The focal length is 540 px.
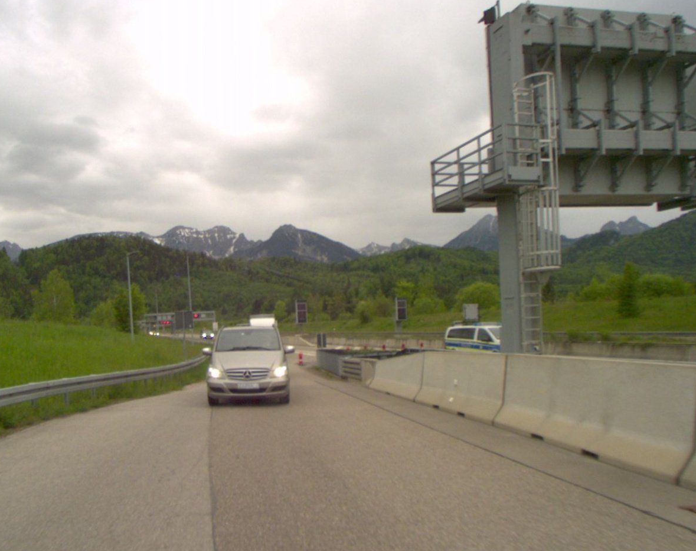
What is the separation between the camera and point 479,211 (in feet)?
50.3

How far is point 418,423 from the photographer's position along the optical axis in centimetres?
1030

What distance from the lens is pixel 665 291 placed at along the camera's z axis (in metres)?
72.7

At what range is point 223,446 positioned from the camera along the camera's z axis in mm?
7789

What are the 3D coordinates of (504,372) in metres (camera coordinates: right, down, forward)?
(2.40, 1.62, 9.25)

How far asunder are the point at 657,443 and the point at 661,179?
474 inches

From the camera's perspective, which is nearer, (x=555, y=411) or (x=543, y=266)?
(x=555, y=411)

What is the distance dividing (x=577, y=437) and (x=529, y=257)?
22.2ft

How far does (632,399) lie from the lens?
21.6ft

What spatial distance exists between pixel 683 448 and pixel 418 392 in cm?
700

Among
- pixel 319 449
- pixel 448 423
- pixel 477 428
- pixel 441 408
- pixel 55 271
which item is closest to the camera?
pixel 319 449

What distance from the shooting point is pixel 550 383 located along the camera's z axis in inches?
315

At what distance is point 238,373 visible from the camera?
11296 mm

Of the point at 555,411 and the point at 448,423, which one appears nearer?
the point at 555,411

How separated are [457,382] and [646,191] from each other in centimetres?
906

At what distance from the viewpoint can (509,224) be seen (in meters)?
14.1

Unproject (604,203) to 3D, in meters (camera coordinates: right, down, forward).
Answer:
(6.70, -1.83, 16.74)

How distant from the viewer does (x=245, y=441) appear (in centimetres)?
815

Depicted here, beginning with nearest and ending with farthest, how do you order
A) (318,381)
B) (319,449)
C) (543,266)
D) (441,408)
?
(319,449), (441,408), (543,266), (318,381)

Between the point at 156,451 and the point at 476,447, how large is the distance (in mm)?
4650

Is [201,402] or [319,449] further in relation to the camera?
[201,402]

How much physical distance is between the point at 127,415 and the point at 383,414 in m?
5.46

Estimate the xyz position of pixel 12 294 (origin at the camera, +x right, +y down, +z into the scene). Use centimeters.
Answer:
(-2800, 141, 4032)
